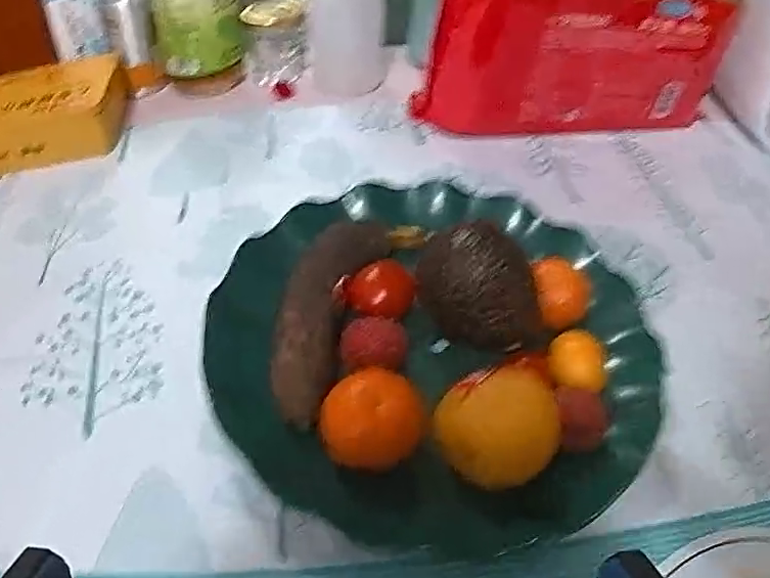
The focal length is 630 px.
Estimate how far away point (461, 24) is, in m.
0.374
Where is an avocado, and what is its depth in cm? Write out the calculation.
Pixel: (473, 273)
Opposite edges: (463, 224), (488, 348)
Span in pixels = √((488 - 463)² + (348 - 224)²) = 126 px
True span ≈ 6.3 cm
Distance from the camera = focal length × true span / span in pixels = 630 × 6.3 / 126 = 31.5 cm
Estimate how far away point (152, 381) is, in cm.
32.8
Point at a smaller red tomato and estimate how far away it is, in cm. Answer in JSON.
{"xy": [382, 292], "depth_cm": 31.9}
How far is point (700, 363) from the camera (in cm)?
32.8
